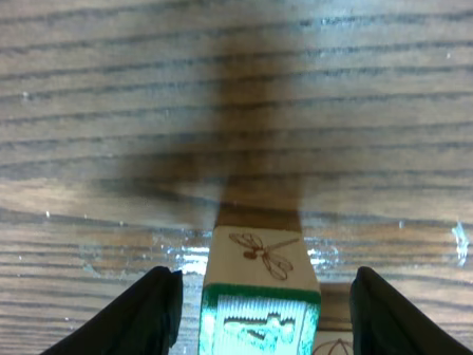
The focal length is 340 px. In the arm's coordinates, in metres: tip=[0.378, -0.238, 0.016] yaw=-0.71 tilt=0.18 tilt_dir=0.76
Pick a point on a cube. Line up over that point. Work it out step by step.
Cube: pixel (261, 297)
Going straight down, the gripper lands at: (251, 287)
Gap right in the image: about 0.002 m
Gap up in the image: about 0.001 m
Image right, in the arm's axes = (cos(yaw), sin(yaw)) = (cos(-0.71), sin(-0.71)) = (0.758, -0.652)
Image up, in the arm's axes = (-sin(yaw), cos(yaw)) = (0.652, 0.758)
Move = gap right * image right + gap up * image up = 0.002 * (0.758, -0.652) + 0.001 * (0.652, 0.758) = (0.002, -0.001) m
Target = tip + move = (0.378, -0.238) + (0.002, -0.001) = (0.380, -0.239) m
Length of the move = sqrt(0.002^2 + (-0.001)^2) = 0.002 m
Lined up before moving (within 0.02 m)? 0.002 < 0.02, so yes
